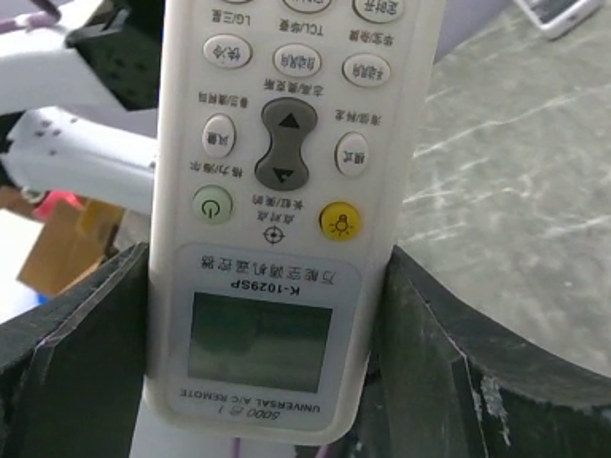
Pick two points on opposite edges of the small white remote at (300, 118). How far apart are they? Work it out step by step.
Physical size ≈ 4.8 cm
Endpoints: (160, 109), (417, 127)
Size in the image = √((417 − 160)² + (127 − 109)²) = 258 px
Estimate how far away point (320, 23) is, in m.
0.112
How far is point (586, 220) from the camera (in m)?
0.422
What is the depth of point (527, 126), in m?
0.523
